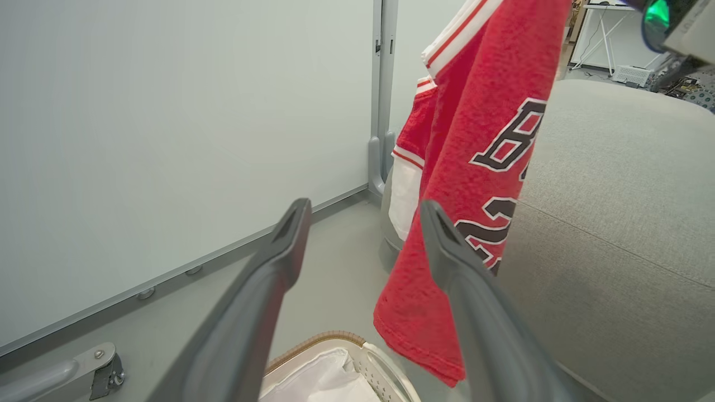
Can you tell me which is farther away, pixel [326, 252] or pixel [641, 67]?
pixel [641, 67]
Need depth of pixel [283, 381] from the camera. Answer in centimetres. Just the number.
39.2
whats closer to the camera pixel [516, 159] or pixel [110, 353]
pixel [516, 159]
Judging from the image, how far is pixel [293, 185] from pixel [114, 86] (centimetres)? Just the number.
40.5
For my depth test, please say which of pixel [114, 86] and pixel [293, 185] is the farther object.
pixel [293, 185]
